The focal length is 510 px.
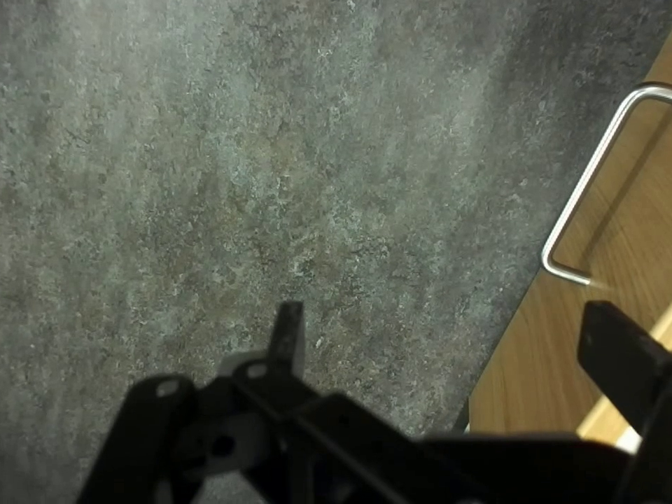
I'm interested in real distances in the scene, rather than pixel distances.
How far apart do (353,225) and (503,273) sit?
35.1cm

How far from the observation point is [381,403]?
4.623ft

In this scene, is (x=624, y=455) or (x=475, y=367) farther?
(x=475, y=367)

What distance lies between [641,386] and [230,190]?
1.145 metres

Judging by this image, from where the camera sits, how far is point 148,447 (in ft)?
0.299

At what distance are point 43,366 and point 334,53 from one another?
145.1 centimetres

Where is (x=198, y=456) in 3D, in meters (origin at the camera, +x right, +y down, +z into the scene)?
(-0.030, 0.045, 0.113)

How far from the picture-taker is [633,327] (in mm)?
134

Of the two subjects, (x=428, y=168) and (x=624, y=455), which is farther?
(x=428, y=168)

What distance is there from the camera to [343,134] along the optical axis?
1075mm

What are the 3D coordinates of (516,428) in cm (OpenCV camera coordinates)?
(11.8, 11.5, 33.3)

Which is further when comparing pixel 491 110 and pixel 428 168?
pixel 428 168

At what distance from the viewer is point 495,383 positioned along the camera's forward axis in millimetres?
404

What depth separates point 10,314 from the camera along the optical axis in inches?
65.01

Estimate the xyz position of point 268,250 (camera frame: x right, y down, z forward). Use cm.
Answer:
(-16.6, -0.4, 126.4)

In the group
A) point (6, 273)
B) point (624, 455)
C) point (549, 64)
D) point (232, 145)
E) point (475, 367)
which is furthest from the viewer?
point (6, 273)

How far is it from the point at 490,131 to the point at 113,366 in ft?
4.409

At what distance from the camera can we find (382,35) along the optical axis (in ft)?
3.166

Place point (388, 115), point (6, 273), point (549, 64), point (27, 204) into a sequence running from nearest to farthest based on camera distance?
point (549, 64) < point (388, 115) < point (27, 204) < point (6, 273)

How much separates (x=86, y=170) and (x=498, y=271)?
1.031 meters

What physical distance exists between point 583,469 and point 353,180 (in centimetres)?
104.7

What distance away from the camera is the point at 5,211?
4.726 ft

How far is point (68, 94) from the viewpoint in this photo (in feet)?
3.954
